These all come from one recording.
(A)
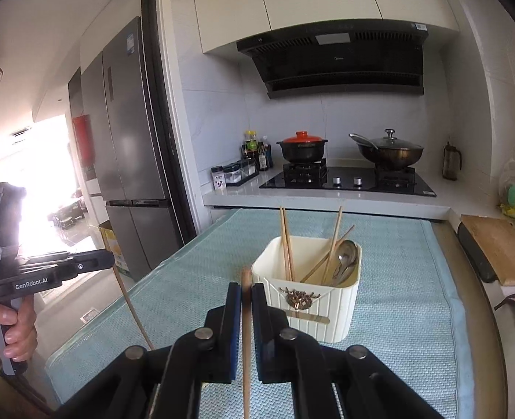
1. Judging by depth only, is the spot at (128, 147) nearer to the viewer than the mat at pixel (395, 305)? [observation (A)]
no
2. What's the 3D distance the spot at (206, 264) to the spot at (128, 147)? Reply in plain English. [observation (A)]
About 89.1 centimetres.
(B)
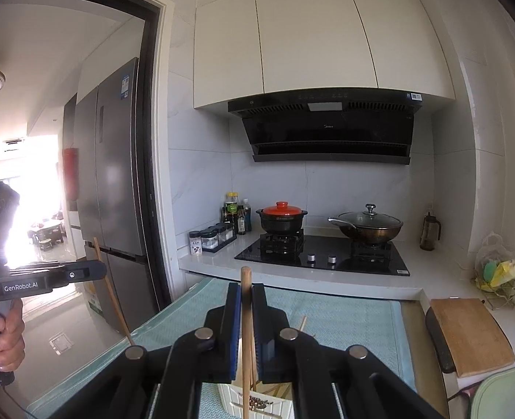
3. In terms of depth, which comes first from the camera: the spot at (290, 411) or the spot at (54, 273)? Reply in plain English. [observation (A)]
Pretty sure it's the spot at (54, 273).
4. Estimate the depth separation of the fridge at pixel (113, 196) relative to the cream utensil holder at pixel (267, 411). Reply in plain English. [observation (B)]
The fridge at pixel (113, 196) sits 78.3 centimetres further back.
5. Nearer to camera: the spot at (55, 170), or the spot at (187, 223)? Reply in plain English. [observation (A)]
I'd say the spot at (187, 223).
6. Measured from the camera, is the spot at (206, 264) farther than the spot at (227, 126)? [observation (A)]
no
